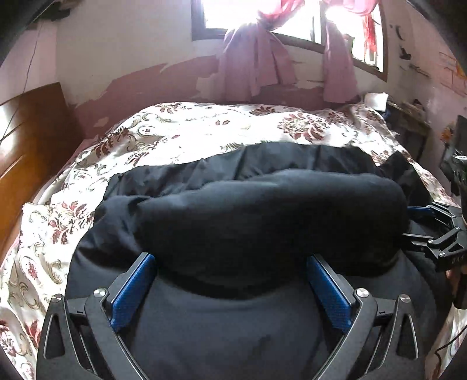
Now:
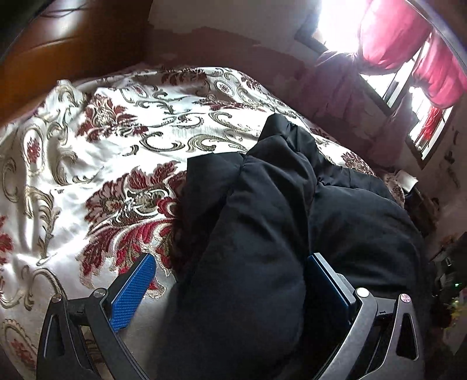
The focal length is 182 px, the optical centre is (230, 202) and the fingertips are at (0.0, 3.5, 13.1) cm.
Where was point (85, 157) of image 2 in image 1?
[65, 257]
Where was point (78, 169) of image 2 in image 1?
[64, 268]
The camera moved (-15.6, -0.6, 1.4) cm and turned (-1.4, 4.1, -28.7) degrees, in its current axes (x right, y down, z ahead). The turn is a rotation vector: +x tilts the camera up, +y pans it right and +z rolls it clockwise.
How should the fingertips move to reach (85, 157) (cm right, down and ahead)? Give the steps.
Same point in image 1: (65, 257)
Lens distortion: too large to triangulate
Estimated depth ~ 21.5 cm
Right of the camera ~ -23.2 cm
Down from the camera ~ -7.1 cm
Offset = (right, down, depth) - fingertips = (-23.2, -7.1, 21.5) - (0.0, 3.5, 13.1) = (-23.2, -10.6, 8.4) cm
Between the fingers? no
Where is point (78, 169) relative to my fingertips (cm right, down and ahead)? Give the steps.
Same point in image 1: (64, 268)
Lens distortion: too large to triangulate
Estimated depth ~ 20.0 cm
Right of the camera ~ -23.3 cm
Down from the camera ~ -5.0 cm
Offset = (right, down, depth) - fingertips = (-23.3, -5.0, 20.0) - (0.0, 3.5, 13.1) = (-23.3, -8.5, 6.9) cm
Between the fingers? no
